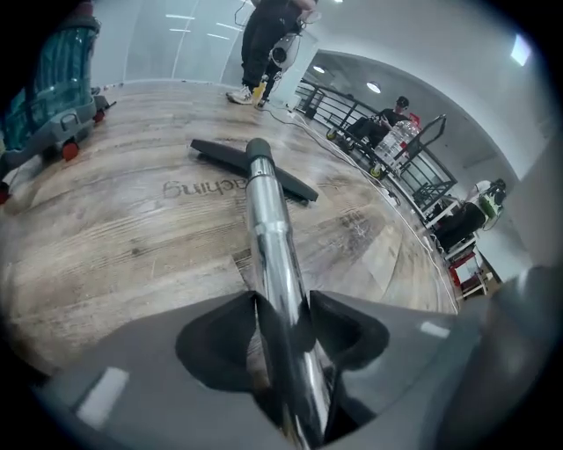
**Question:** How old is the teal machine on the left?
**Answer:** Can't tell from the photo.

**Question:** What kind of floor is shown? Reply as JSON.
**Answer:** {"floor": "wood-look planks"}

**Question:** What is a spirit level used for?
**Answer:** It shows whether a surface is level or upright.

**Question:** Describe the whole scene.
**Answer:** A gripper holds a shiny metal pole with a wide dark head over a wood-look floor. A teal machine stands at the left, and a person's legs are visible near the top. More people and a cart are in the background by a railing.

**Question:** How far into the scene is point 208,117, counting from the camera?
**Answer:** 393 mm.

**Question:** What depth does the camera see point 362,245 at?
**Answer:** 284 mm.

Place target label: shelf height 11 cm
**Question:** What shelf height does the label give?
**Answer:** 11 cm

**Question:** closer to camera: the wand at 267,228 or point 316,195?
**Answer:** The wand at 267,228.

